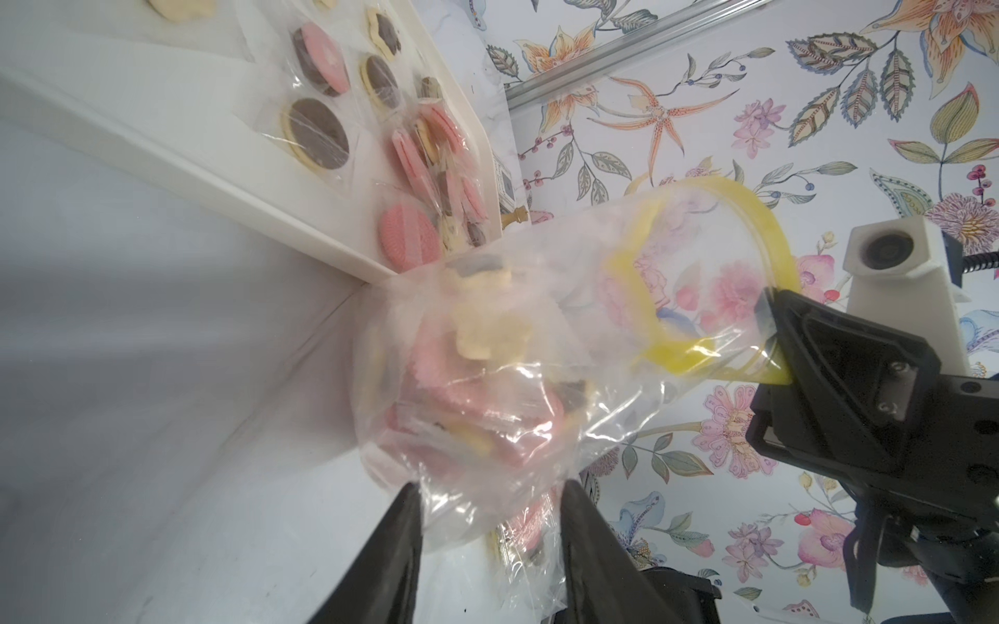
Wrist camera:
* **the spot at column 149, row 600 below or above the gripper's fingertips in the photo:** below
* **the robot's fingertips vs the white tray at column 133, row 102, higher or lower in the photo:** lower
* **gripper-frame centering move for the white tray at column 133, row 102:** left: 0.106 m / up: 0.091 m
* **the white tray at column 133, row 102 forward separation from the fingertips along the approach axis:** 0.054 m
